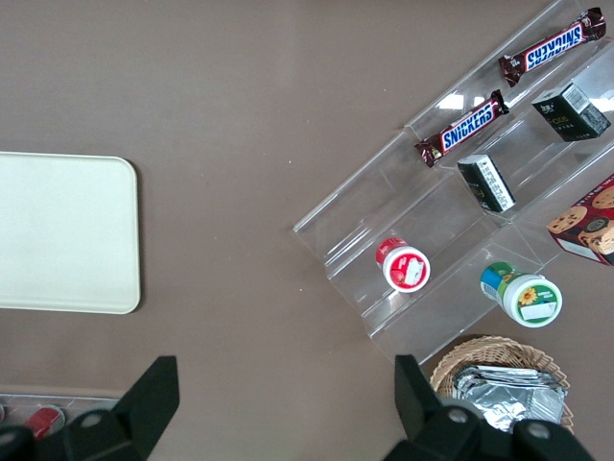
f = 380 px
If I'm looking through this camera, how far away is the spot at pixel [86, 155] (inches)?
24

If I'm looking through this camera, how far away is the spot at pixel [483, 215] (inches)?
24

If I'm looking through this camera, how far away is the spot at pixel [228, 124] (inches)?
23

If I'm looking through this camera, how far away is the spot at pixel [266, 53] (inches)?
22

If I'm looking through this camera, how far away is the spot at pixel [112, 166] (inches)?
24

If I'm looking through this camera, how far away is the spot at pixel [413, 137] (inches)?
23

